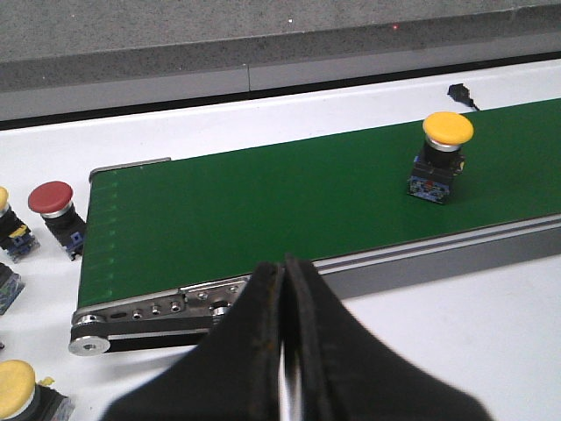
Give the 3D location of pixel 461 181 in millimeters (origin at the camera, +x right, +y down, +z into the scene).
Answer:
(167, -8, 401)

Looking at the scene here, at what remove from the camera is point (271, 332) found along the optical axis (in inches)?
3.16

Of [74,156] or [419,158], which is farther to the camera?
[74,156]

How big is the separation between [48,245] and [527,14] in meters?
0.667

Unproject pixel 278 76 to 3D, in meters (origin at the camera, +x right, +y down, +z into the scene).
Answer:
(-0.004, -0.161, 0.605)

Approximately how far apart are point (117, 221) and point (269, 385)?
13.40 inches

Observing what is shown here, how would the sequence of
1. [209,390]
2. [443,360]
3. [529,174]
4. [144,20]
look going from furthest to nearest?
[144,20]
[529,174]
[443,360]
[209,390]

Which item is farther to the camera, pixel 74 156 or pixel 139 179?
pixel 74 156

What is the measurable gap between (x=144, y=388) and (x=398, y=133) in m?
0.424

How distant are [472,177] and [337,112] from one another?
23.4 cm

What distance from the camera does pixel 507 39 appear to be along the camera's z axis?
2.084 ft

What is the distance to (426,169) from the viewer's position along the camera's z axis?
36.1 centimetres

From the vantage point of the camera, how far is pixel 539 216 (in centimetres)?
37.1

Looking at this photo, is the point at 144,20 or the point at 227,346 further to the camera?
the point at 144,20

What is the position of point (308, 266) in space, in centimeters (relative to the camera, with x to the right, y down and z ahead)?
(0.7, 2.0, 11.2)

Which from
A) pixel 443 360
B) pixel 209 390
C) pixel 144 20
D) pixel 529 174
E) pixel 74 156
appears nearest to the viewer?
pixel 209 390

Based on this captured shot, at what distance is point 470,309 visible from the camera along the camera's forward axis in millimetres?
390

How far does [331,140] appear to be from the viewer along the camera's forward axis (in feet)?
1.466

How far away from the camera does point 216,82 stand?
0.593 m

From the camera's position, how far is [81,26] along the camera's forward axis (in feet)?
1.873

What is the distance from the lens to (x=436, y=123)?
0.344m

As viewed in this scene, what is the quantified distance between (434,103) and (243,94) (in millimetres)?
269

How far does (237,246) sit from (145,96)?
0.327m
